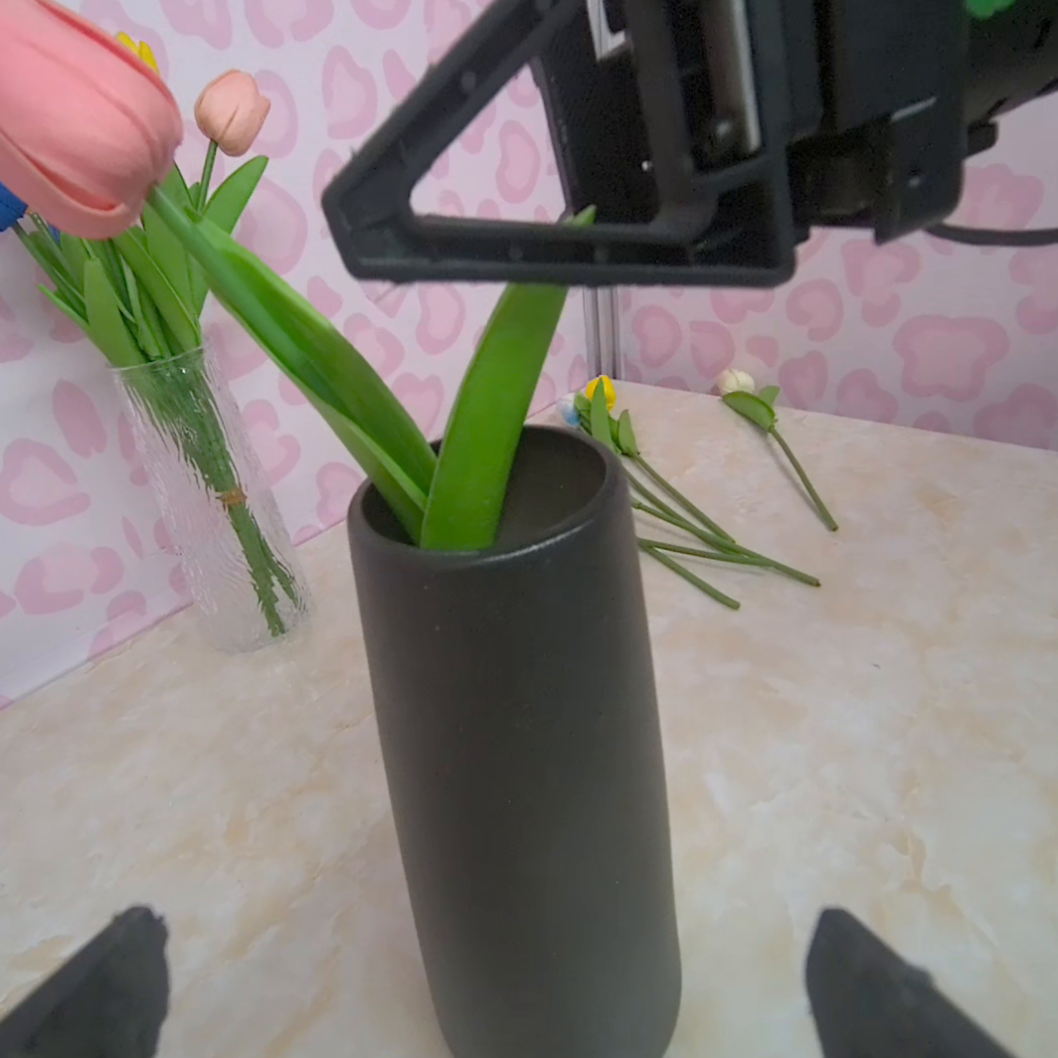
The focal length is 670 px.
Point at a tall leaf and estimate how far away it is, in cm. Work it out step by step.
Location: (494, 424)
Endpoints: (455, 404), (523, 425)
Apparent size = sqrt((523 - 455)^2 + (425 - 404)^2) = 71 px
Real size: about 1.6 cm
Distance = focal length * real size / apparent size = 670 * 1.6 / 71 = 15.1 cm
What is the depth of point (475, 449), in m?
0.149
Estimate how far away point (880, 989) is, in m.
0.078
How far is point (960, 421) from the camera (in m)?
0.634
